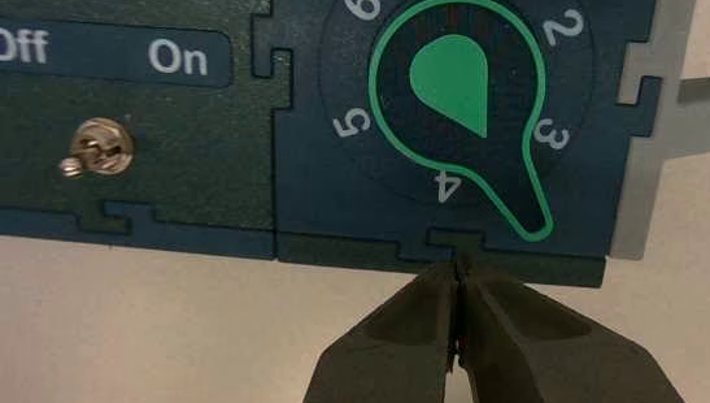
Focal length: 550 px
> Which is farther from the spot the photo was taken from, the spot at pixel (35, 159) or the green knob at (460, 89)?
The spot at pixel (35, 159), by depth.
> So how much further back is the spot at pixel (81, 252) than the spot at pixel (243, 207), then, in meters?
Something like 0.125 m.
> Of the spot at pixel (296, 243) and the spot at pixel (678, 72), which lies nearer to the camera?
The spot at pixel (678, 72) sits closer.
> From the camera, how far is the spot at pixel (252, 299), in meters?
Around 0.286 m.
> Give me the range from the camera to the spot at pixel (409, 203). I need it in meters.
0.159 m.
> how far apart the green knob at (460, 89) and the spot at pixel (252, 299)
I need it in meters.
0.192 m or so.
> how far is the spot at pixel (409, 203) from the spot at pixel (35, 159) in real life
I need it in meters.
I get 0.111 m.
